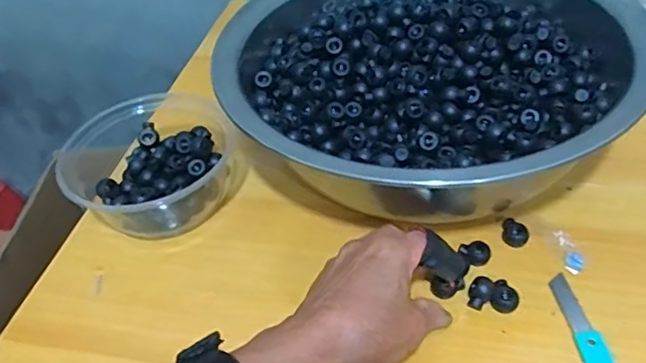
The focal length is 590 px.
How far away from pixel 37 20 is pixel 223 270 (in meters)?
0.643

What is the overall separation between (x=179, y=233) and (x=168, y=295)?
0.054 metres

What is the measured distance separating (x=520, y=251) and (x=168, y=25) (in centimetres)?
60.9

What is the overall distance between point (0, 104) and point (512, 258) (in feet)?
3.069

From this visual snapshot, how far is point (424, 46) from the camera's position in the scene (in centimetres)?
47.8

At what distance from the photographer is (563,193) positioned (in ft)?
1.497

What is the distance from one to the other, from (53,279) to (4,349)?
61mm

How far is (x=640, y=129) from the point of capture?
50.1cm

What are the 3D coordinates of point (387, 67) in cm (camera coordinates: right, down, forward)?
(5.3, -9.3, 48.0)

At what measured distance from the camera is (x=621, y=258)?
408mm

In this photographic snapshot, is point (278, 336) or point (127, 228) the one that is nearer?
point (278, 336)

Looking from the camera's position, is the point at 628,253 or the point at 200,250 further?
the point at 200,250

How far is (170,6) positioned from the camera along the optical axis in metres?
0.820

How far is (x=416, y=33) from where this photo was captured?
489 mm

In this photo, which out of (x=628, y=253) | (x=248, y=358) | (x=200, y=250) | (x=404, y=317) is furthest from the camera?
(x=200, y=250)

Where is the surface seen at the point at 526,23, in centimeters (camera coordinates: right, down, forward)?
(17.2, -13.3, 49.2)

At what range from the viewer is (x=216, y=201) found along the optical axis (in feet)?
1.620

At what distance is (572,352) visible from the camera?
0.363 meters

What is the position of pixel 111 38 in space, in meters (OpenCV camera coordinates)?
(-0.311, -0.211, 0.879)

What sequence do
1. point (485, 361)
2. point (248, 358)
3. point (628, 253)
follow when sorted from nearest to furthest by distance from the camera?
point (248, 358) → point (485, 361) → point (628, 253)

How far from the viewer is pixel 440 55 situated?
0.474m

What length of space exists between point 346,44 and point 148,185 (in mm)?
204

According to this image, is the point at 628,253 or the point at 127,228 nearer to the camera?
the point at 628,253
